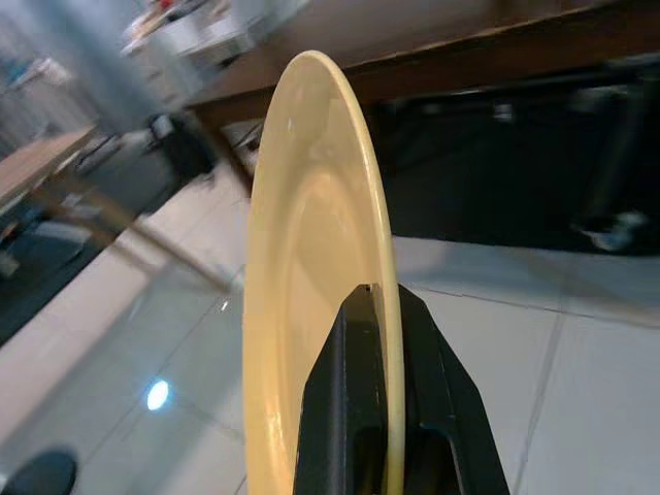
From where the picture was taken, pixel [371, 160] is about 8.3 cm away.
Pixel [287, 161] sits 18.1 cm from the camera.
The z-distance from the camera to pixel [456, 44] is 59.2 cm.
